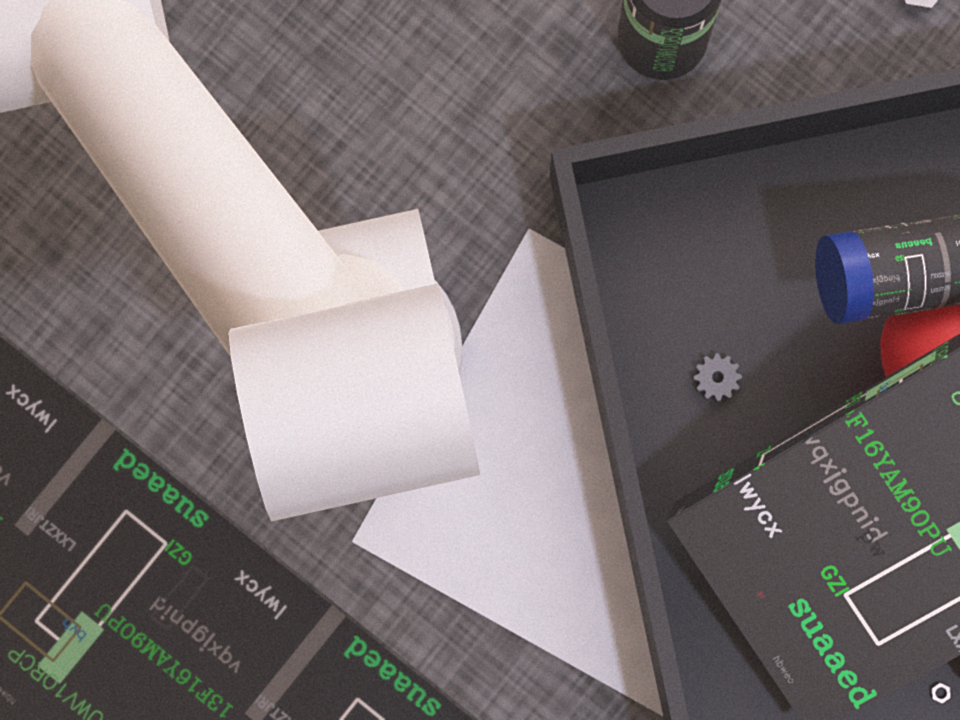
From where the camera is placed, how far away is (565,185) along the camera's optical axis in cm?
152.7

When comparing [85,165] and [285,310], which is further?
[85,165]

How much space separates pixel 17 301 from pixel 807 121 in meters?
0.465

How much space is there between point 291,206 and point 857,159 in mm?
453

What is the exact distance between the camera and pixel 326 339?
116.6cm

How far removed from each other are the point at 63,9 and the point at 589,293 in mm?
329

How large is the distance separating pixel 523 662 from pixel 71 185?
1.250ft

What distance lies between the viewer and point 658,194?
159.9 cm

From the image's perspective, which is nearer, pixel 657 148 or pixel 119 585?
pixel 657 148

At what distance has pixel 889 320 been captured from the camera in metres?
1.543

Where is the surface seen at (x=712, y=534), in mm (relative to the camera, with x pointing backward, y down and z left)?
(-1499, 95, -126)

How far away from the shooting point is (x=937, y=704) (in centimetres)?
156.1

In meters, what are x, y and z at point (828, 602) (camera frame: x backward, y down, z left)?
(-1.496, 0.131, -0.189)

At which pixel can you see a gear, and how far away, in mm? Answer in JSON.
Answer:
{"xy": [717, 368], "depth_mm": 1578}

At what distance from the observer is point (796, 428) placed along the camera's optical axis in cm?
158.2

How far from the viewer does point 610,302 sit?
159.2cm

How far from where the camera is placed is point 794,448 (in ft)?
4.847
